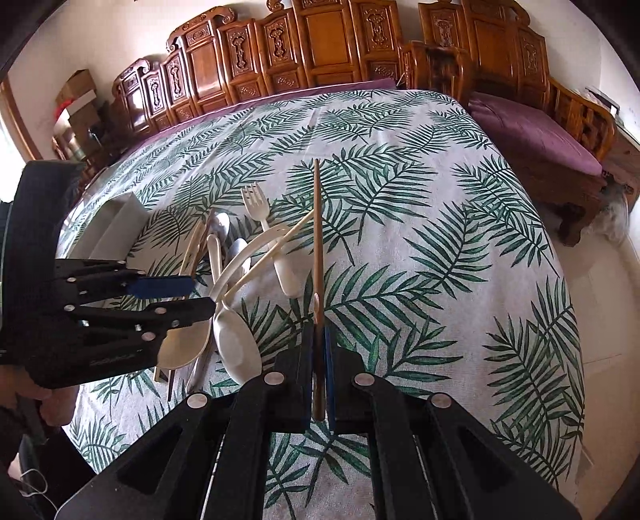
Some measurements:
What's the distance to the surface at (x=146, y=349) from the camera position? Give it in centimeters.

It's about 9.4 centimeters away.

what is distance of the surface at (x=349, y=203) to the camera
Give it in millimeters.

Looks like 249 millimeters.

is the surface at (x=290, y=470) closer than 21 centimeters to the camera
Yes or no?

yes

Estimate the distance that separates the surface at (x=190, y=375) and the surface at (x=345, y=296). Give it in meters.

The distance is about 0.144 meters.

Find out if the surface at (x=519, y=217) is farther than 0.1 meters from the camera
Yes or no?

yes

